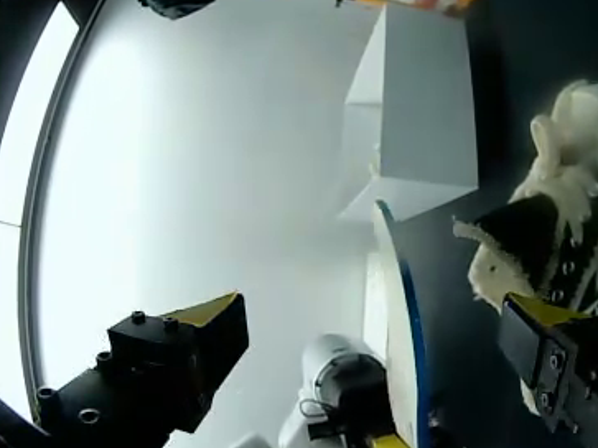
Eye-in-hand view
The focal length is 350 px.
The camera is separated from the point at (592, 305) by fifteen centimetres.
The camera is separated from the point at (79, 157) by one hundred sixty-four centimetres.
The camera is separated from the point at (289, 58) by one hundred sixty-seven centimetres.
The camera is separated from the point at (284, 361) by one hundred sixty-one centimetres.
